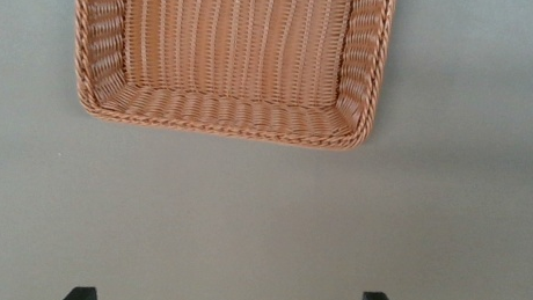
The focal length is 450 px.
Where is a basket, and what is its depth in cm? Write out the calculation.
Pixel: (233, 20)
Opposite edges: (76, 1), (387, 40)
Size in pixels = sqrt((387 - 76)**2 + (40 - 1)**2) = 313 px
Physical size ~ 34.3 cm
Distance = focal length * physical size / size in pixels = 450 * 34.3 / 313 = 49.3 cm
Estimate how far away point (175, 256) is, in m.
0.64
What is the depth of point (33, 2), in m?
0.55
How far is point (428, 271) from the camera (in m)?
0.63
